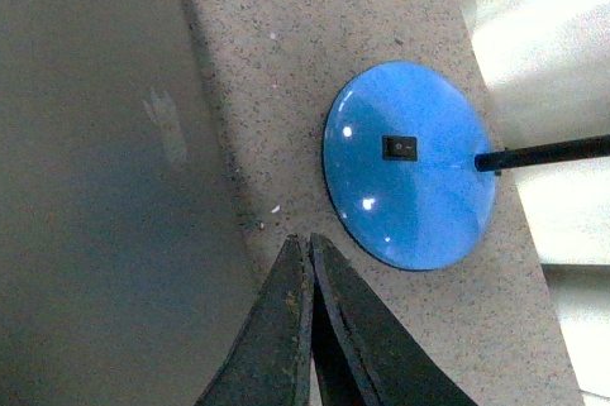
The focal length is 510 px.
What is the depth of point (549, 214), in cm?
37.2
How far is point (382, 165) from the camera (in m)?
0.307
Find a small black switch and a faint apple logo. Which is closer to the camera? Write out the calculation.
Small black switch: at (400, 147), depth ≈ 29.8 cm
Faint apple logo: at (166, 123), depth ≈ 20.3 cm
Depths: 20.3 < 29.8
Closer: faint apple logo
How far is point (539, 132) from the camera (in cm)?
38.9
